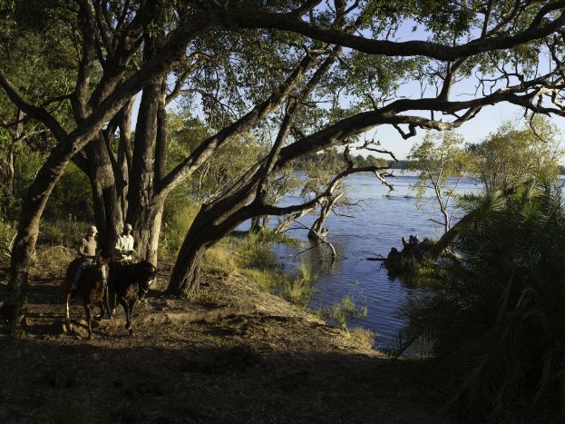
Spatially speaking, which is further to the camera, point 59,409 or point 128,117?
point 128,117

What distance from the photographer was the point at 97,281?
935cm

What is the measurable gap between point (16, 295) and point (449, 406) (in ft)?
23.1

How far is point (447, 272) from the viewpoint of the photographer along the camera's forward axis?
318 inches

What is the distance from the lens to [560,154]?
30206 mm

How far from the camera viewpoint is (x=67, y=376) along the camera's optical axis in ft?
24.2

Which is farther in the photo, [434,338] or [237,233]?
[237,233]

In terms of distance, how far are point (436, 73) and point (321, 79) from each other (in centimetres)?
293

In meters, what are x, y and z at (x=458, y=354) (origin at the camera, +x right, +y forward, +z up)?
(2.44, 7.32, -1.98)

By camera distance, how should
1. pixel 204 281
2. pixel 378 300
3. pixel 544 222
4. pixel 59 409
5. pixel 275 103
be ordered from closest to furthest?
1. pixel 59 409
2. pixel 544 222
3. pixel 275 103
4. pixel 204 281
5. pixel 378 300

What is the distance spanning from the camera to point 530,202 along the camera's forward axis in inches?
318

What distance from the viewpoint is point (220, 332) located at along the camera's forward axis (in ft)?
34.1

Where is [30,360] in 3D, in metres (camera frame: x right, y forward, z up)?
(-3.69, 7.85, -2.18)

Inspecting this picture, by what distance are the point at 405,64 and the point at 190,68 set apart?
5.50 metres

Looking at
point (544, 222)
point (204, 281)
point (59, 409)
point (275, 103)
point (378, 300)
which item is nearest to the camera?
point (59, 409)

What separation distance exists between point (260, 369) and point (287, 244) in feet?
73.6

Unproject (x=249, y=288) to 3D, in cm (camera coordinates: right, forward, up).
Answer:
(-97, 1584, -227)

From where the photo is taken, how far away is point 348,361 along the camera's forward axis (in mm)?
9245

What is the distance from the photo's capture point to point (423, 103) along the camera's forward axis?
10945mm

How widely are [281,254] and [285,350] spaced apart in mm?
17976

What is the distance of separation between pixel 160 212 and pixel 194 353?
4.94 meters

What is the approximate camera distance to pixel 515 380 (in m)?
6.80
